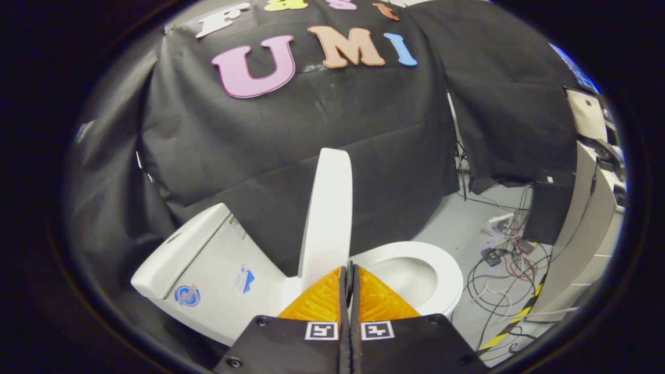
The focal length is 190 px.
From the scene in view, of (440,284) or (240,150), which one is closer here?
(440,284)

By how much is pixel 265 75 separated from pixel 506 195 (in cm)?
156.3

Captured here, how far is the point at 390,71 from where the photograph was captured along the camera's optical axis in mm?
706

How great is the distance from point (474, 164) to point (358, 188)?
100.5cm

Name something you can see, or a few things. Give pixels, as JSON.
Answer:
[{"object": "white toilet lid", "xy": [327, 212]}]

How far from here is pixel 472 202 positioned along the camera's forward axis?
3.377 feet

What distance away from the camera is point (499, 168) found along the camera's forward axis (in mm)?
1009

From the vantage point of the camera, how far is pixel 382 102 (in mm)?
729

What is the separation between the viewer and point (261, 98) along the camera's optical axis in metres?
0.573

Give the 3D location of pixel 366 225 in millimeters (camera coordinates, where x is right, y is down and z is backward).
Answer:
(152, 197, -835)

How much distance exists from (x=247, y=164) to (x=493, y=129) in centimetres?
145.1

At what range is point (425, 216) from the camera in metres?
0.994

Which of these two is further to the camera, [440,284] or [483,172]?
[483,172]

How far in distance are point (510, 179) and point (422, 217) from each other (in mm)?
884

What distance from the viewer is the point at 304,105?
0.630 m

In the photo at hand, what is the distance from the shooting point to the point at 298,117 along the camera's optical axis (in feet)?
2.082

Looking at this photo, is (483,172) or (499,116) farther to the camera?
(483,172)

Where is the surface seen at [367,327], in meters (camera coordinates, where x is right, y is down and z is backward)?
(0.012, 0.067, -0.057)
